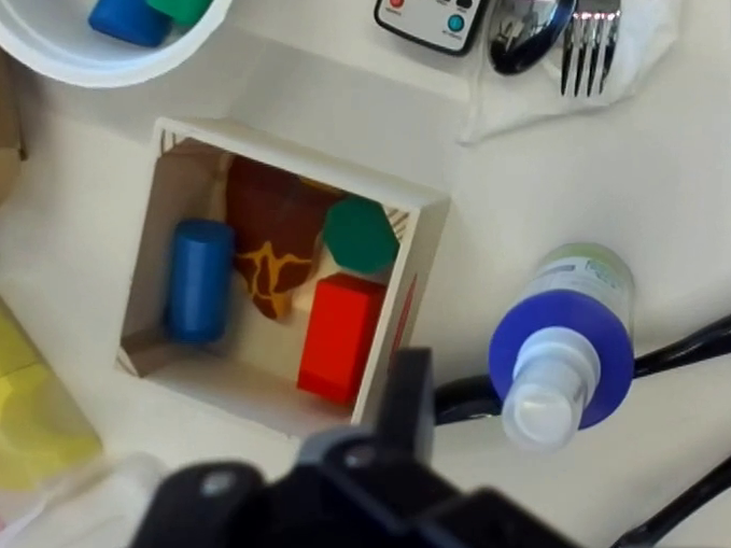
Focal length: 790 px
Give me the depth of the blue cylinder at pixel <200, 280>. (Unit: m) Around 0.428 m
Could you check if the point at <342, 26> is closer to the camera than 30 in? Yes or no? Yes
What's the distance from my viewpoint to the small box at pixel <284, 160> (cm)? Around 37.5 cm
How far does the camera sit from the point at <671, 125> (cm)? Around 37.2 cm
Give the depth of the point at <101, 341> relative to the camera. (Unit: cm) Around 49.4 cm
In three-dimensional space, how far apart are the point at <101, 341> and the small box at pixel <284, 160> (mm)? Around 190 mm
